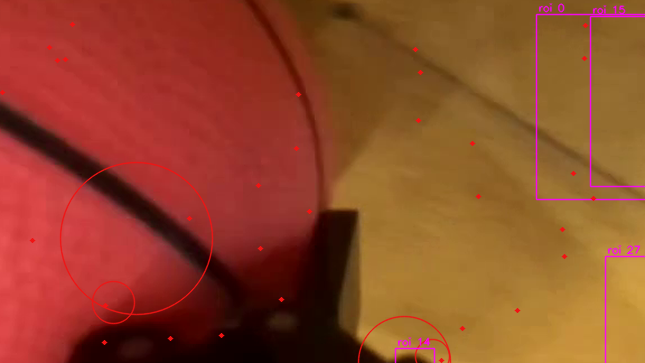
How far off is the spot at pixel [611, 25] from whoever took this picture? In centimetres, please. 19.0
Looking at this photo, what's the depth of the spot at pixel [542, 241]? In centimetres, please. 22.1
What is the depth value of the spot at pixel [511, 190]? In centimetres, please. 21.3
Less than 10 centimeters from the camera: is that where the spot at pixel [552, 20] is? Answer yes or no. no
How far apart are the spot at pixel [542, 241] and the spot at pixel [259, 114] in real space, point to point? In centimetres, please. 11.9
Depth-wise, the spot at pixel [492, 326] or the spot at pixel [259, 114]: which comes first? spot at pixel [259, 114]
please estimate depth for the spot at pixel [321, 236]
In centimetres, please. 14.4
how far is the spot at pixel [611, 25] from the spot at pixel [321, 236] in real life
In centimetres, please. 9.6
